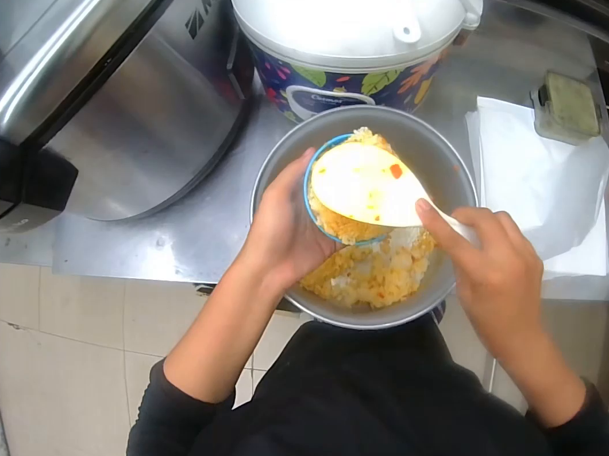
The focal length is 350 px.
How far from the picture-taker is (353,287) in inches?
17.89

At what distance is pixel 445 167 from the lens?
1.186ft

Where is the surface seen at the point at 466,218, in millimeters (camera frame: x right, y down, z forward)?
(124, -10, 253)

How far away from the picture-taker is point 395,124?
0.373 meters

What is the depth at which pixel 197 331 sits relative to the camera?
285mm

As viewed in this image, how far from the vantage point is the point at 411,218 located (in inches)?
10.02

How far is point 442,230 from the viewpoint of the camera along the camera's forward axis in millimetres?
243

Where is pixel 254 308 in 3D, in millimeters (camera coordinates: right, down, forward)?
(-41, 65, 284)

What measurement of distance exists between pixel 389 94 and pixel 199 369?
0.338m

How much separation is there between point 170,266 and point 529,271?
0.448m

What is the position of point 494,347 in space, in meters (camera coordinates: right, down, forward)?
(0.146, 0.090, 0.232)

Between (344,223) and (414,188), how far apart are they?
0.202 ft

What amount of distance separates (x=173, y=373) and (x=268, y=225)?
15.9 centimetres

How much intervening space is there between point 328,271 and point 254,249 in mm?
192

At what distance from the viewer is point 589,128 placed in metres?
0.408

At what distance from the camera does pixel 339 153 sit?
0.269 metres

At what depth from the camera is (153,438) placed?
9.68 inches

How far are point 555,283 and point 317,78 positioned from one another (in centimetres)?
46.3
